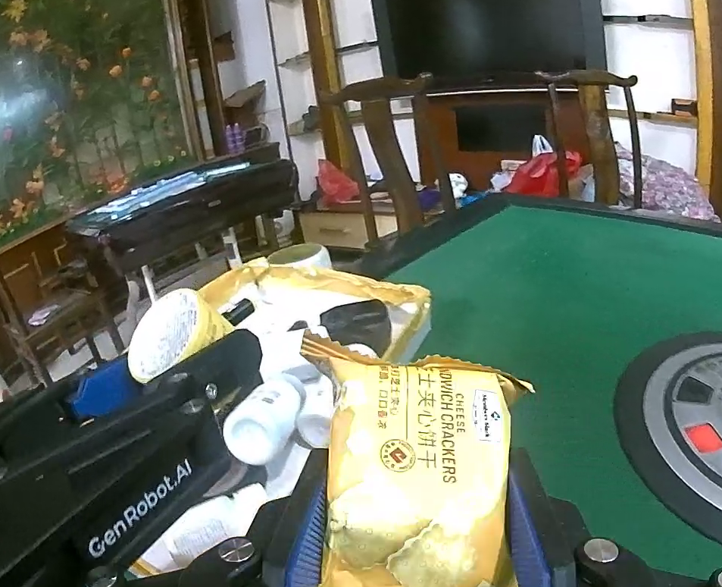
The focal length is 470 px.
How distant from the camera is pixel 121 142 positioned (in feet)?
8.098

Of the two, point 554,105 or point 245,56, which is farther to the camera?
point 245,56

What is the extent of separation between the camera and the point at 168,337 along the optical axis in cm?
15.7

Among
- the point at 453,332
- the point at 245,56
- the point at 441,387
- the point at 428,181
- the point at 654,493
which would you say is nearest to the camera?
the point at 441,387

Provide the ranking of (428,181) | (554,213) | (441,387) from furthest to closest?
(428,181) → (554,213) → (441,387)

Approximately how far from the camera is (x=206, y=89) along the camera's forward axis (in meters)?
2.835

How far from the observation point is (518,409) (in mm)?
257

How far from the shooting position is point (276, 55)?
2682 mm

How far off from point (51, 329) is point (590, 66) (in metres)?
2.360

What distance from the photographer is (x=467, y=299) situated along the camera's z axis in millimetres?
398

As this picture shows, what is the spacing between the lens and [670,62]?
1472mm

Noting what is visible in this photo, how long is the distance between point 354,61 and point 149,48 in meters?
1.316

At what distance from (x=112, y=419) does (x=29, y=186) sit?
278.8 centimetres

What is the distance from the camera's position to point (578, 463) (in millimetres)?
209

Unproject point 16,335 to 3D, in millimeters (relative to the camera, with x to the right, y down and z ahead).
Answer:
(-1251, 107, 1343)

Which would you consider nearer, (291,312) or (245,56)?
(291,312)

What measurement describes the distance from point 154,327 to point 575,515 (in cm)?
14.9

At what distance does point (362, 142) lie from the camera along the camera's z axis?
2.713 m

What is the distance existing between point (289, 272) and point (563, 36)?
1886mm

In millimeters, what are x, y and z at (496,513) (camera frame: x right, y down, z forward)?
(30, 48, 92)

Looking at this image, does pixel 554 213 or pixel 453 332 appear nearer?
pixel 453 332

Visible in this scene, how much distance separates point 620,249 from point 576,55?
1.667 meters

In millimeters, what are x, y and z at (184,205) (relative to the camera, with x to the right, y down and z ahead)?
(-607, -308, 1510)
